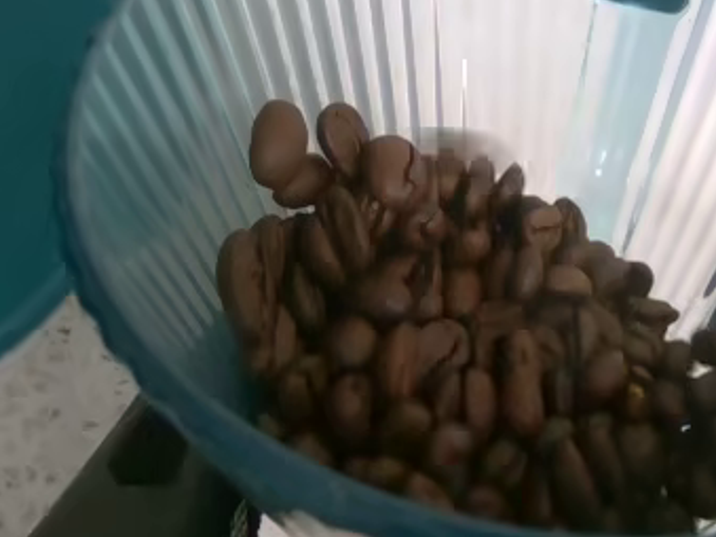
What's the camera depth reading for the surface at (3, 495)? 20.1 cm
How far off is the surface at (60, 284) from whoever took this picture? 12.6 cm
What is the depth value of the surface at (39, 189)? 13.6 cm
How far is the surface at (112, 411) from where the picture was taken? 22.5 cm
Depth estimate for the surface at (704, 231), please. 13.0 cm
I want to know how far the surface at (87, 5) is from the camera. 13.8 cm
Give me the depth of the surface at (13, 263). 12.8 cm
